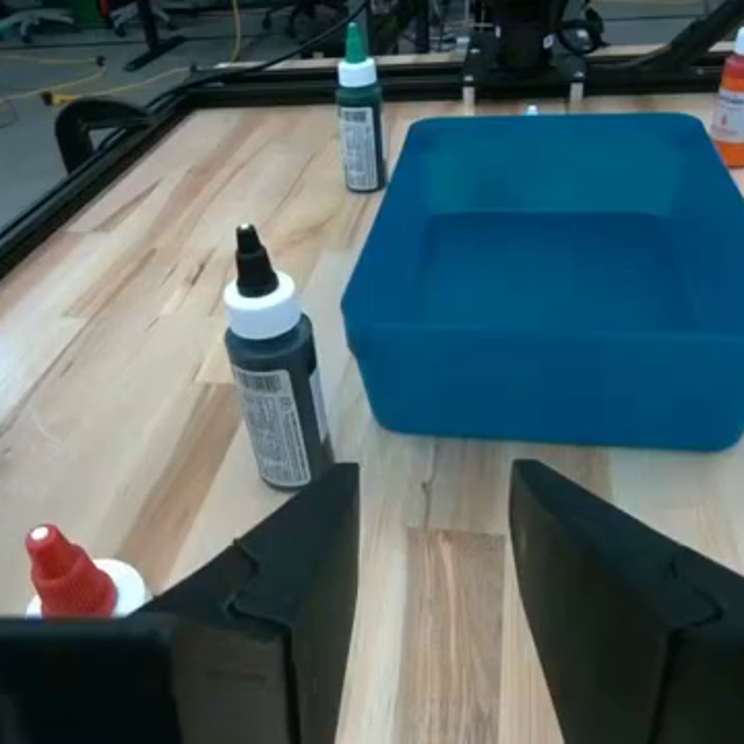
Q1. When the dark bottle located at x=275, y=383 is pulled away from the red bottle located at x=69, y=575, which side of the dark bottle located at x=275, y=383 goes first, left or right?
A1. right

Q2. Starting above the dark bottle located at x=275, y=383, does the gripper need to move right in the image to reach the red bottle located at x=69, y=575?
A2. no

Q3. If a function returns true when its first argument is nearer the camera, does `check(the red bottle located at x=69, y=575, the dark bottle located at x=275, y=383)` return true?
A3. yes

